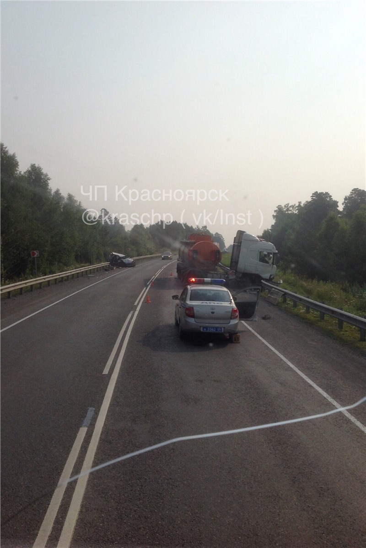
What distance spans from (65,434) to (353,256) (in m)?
47.9

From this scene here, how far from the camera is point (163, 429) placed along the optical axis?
6809 millimetres

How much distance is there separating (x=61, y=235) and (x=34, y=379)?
4709cm

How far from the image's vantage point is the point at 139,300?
24578mm

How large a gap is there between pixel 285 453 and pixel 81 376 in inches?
200

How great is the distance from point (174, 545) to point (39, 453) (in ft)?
8.35

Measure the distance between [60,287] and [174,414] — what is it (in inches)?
1042

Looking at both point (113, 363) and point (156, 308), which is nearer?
point (113, 363)

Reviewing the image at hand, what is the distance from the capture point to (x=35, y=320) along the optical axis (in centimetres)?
1761

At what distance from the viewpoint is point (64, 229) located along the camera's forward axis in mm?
56469

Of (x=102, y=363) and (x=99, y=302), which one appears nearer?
(x=102, y=363)

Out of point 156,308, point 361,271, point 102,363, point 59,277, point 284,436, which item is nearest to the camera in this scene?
point 284,436

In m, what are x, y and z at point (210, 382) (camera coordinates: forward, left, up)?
(9.43, -0.54, -2.14)

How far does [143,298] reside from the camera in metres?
25.2

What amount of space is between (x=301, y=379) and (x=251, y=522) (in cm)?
567

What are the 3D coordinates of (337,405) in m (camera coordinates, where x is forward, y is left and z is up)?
(8.12, -2.62, -2.22)

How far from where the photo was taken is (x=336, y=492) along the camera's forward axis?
5070 mm

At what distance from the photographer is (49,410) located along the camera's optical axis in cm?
766

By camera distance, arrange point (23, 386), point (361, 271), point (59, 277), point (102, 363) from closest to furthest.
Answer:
point (23, 386)
point (102, 363)
point (59, 277)
point (361, 271)

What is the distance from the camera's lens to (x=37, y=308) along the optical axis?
70.0 feet

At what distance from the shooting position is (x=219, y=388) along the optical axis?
9016mm

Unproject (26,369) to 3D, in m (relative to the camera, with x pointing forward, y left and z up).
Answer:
(10.35, 3.36, -2.06)

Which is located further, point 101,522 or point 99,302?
point 99,302
